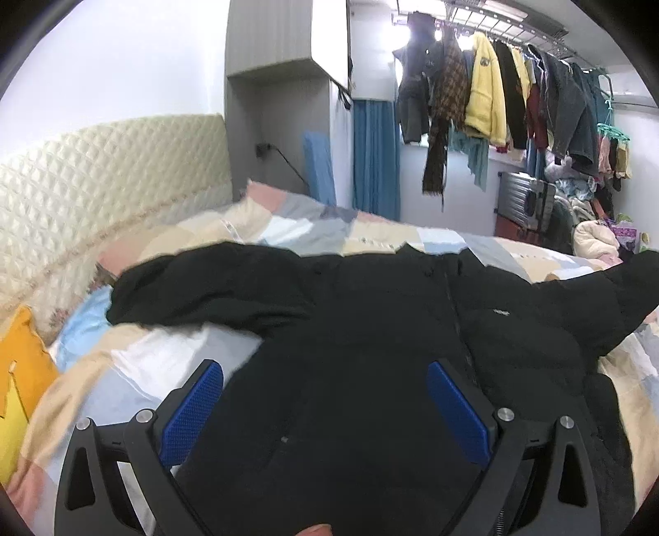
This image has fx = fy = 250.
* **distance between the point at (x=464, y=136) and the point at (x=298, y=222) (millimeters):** 1417
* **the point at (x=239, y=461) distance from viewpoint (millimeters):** 181
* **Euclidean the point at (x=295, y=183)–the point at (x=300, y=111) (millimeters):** 450
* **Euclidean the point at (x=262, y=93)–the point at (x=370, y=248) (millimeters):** 1281
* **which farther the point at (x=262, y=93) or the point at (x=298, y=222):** point at (x=262, y=93)
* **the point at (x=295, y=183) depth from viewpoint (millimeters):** 1437
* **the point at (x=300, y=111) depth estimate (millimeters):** 1211
